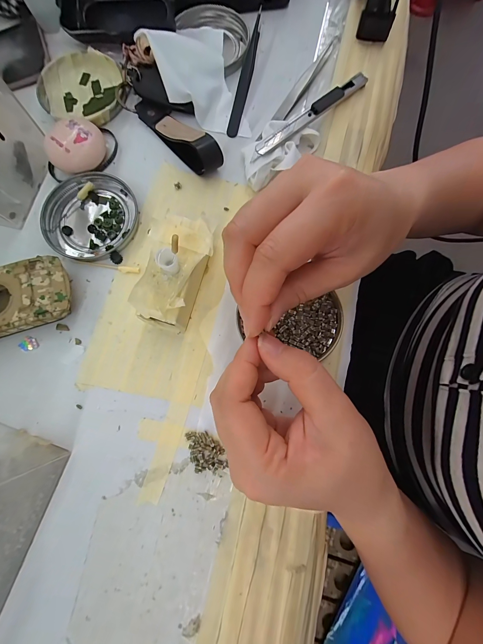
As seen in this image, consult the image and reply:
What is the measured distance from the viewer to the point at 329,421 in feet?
0.45

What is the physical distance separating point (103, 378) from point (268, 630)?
7.86 inches

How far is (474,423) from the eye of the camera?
0.18 m

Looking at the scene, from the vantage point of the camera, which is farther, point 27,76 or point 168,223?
point 27,76

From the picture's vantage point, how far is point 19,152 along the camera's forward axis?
222mm

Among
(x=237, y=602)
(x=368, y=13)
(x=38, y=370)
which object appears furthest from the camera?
(x=368, y=13)

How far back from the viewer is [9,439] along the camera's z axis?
7.88 inches

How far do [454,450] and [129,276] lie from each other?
275mm

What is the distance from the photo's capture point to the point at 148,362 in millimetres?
214

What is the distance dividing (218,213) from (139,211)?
0.227ft

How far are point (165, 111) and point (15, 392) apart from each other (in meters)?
0.27

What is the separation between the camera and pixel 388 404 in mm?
301

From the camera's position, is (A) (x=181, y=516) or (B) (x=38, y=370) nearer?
(A) (x=181, y=516)

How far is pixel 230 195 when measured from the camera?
24.1 centimetres

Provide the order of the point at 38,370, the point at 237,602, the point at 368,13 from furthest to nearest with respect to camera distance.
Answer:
the point at 368,13 > the point at 38,370 > the point at 237,602

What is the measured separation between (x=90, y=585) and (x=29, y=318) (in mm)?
188

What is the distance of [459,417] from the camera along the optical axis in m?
0.20

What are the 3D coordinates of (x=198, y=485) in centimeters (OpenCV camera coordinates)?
(-3.1, 11.8, 19.7)

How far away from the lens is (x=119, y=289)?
8.88 inches

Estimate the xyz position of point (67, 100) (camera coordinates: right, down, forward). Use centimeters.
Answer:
(-16.6, -21.1, 26.0)

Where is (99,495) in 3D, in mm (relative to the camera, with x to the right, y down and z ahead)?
(-102, 125, 196)

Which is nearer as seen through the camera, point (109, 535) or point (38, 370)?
point (109, 535)

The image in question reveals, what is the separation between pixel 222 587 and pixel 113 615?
0.246 ft
